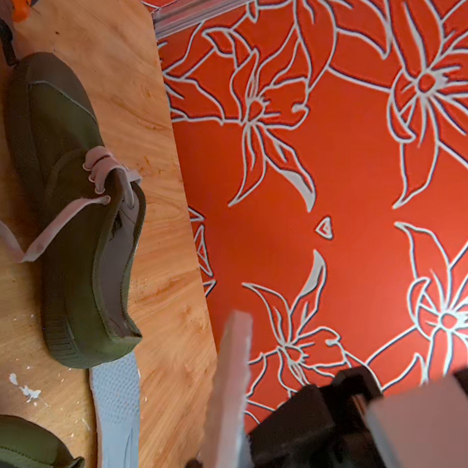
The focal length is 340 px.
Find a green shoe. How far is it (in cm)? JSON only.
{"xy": [91, 334], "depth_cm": 27.3}
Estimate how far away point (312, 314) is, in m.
0.727
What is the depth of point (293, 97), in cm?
66.0
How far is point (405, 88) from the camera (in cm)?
60.4
